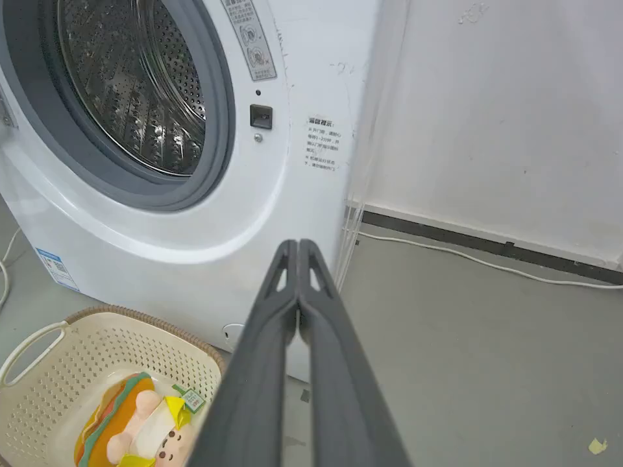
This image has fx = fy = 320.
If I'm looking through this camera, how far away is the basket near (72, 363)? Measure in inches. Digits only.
19.5
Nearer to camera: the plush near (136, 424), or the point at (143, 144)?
plush near (136, 424)
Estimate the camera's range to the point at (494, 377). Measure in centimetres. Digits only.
64.1
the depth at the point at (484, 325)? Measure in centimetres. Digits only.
73.3
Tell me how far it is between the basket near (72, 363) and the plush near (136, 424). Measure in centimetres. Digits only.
16.7
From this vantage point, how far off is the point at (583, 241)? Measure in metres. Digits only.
0.824
